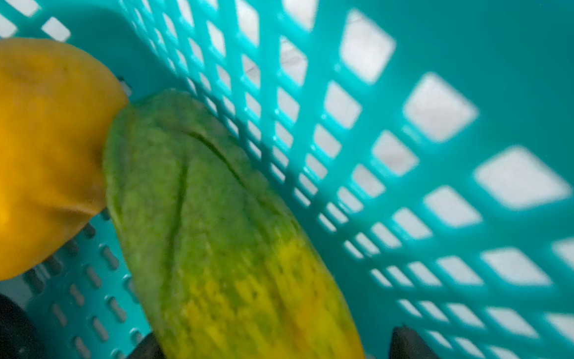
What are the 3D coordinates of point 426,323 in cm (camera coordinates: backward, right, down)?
(-9.9, 4.0, 3.8)

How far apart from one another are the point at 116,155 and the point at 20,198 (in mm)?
25

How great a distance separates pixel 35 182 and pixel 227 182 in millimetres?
50

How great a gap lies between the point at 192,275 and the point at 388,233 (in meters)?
0.05

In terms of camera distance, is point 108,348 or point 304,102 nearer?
point 304,102

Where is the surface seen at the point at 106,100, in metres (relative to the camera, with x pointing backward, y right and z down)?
(-0.100, -0.056, -0.023)

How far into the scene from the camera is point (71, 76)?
0.09 meters

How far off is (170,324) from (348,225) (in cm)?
5.0

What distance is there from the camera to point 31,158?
0.273 feet

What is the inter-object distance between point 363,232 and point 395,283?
2.0 centimetres

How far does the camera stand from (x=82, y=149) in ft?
0.30

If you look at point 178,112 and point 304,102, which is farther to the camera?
point 178,112

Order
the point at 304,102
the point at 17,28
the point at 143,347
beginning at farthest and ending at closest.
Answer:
1. the point at 17,28
2. the point at 143,347
3. the point at 304,102

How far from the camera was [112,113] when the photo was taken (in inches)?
3.98

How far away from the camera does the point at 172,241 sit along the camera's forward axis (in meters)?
0.08

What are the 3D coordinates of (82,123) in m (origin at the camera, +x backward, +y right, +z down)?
(-0.093, -0.059, -0.015)

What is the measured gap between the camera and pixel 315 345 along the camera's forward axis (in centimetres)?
7.6

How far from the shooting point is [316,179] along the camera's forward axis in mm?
87

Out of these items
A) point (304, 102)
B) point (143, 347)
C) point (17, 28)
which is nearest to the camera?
point (304, 102)

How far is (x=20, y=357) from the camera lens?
102mm

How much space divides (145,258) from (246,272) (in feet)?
0.08

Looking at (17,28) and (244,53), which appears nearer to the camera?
(244,53)

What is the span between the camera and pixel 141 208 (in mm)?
82
